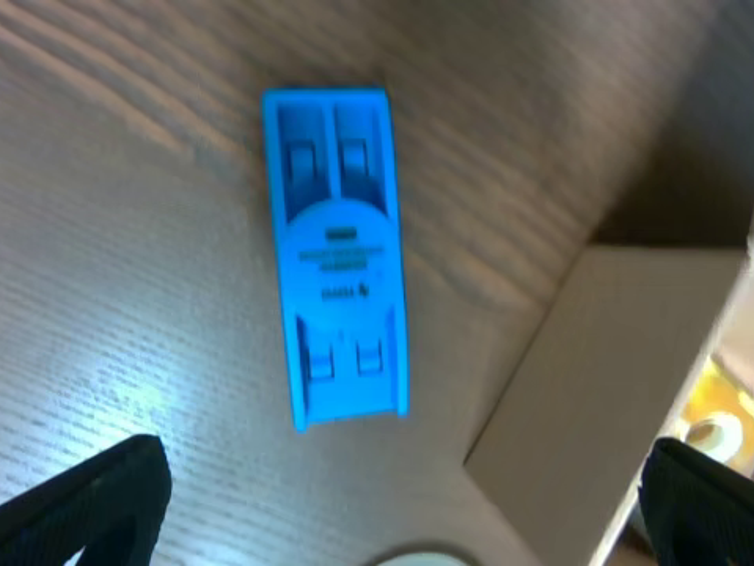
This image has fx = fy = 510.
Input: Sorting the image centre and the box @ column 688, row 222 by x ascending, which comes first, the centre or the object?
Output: The centre
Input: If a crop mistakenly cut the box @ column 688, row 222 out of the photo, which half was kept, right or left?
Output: Left
